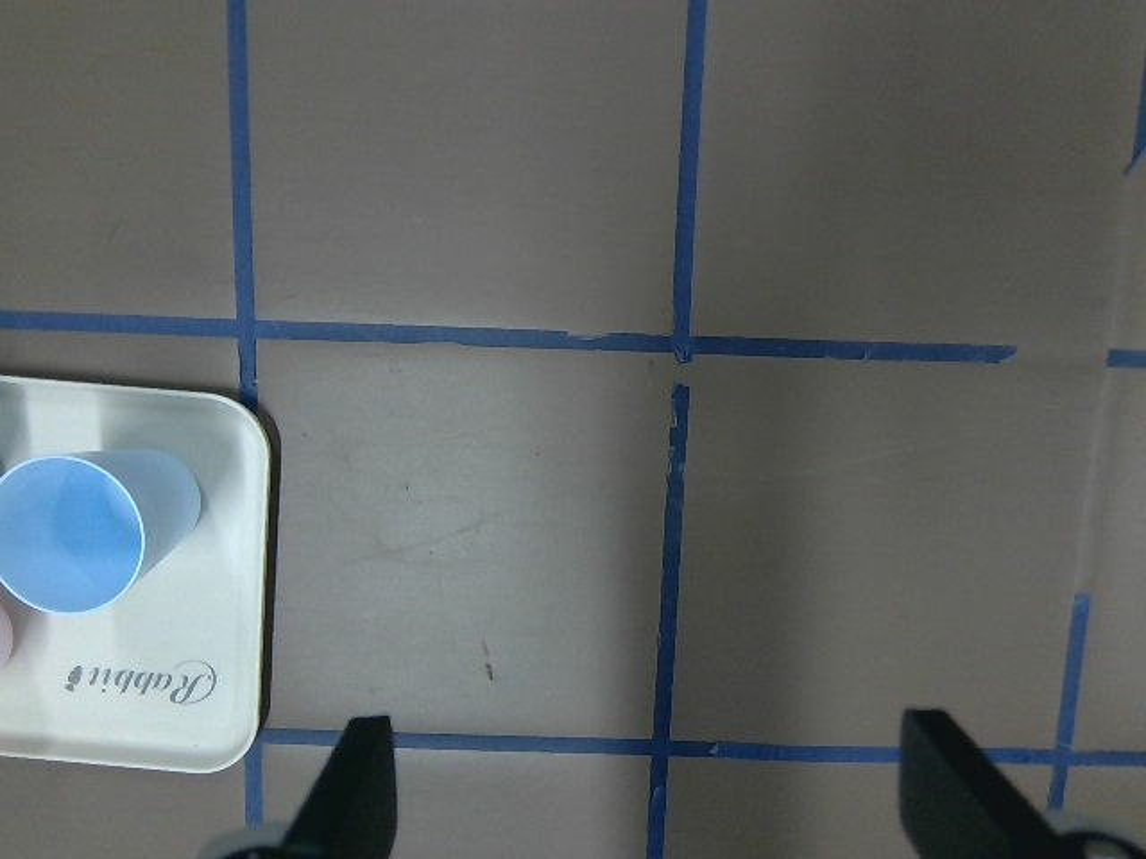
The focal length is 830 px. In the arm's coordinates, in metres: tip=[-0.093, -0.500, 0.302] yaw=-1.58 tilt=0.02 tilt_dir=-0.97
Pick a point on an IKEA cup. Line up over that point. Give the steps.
IKEA cup: at (90, 519)
Going straight down, the gripper lands at: (596, 478)
Offset right in the picture ≈ -0.275 m
Offset up in the picture ≈ -0.013 m
Picture right, in the arm's axes = (cos(yaw), sin(yaw)) = (cos(-1.58), sin(-1.58)) = (-0.009, -1.000)
Picture up, in the arm's axes = (-sin(yaw), cos(yaw)) = (1.000, -0.009)
Move = offset right × picture right + offset up × picture up = -0.275 × (-0.009, -1.000) + (-0.013) × (1.000, -0.009) = (-0.011, 0.275) m
New position = tip + move = (-0.093, -0.500) + (-0.011, 0.275) = (-0.104, -0.225) m
Length of the move = √((-0.011)² + 0.275²) = 0.275 m
Lined up already (within 0.02 m)? 0.275 ≥ 0.02, so no
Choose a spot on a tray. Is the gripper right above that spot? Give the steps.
Tray: at (145, 680)
Going straight down, the gripper lands at: (596, 478)
Offset right in the picture ≈ -0.266 m
Offset up in the picture ≈ -0.113 m
Picture right, in the arm's axes = (cos(yaw), sin(yaw)) = (cos(-1.58), sin(-1.58)) = (-0.009, -1.000)
Picture up, in the arm's axes = (-sin(yaw), cos(yaw)) = (1.000, -0.009)
Move = offset right × picture right + offset up × picture up = -0.266 × (-0.009, -1.000) + (-0.113) × (1.000, -0.009) = (-0.111, 0.267) m
New position = tip + move = (-0.093, -0.500) + (-0.111, 0.267) = (-0.204, -0.233) m
Length of the move = √((-0.111)² + 0.267²) = 0.289 m
Lined up (within 0.02 m)? 0.289 ≥ 0.02, so no
